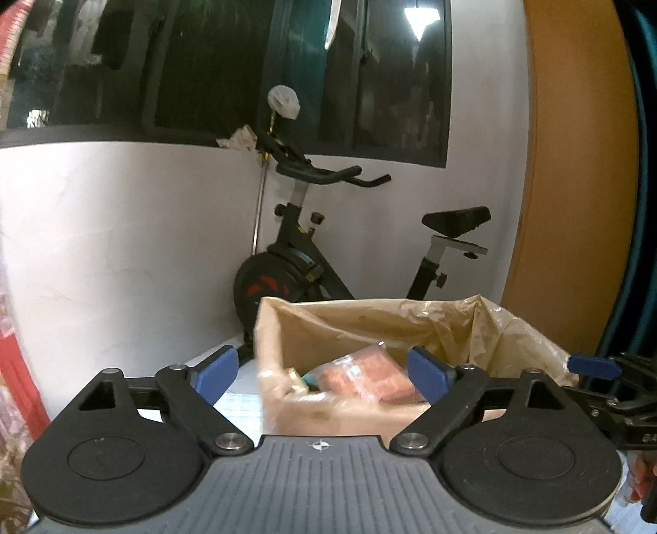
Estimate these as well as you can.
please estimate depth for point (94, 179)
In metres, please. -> 0.845
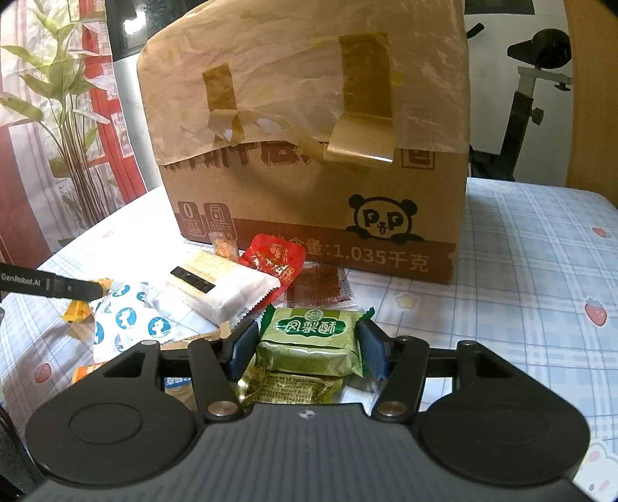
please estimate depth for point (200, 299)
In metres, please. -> 0.202
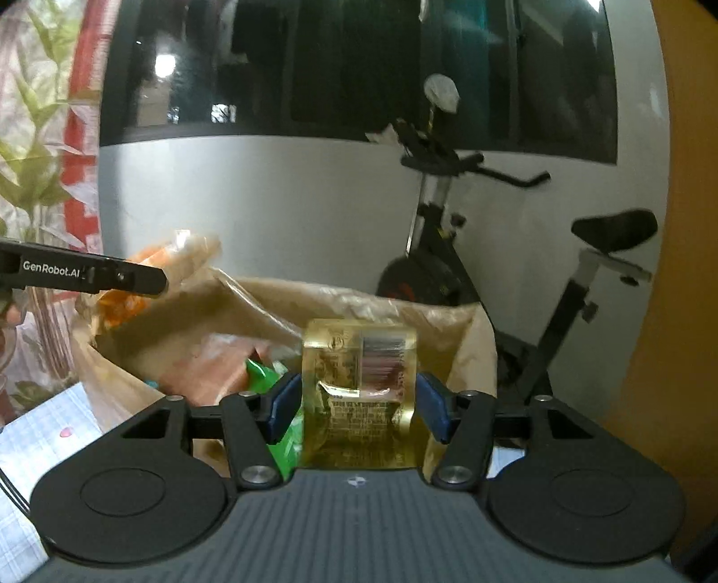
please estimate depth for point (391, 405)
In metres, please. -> 0.134
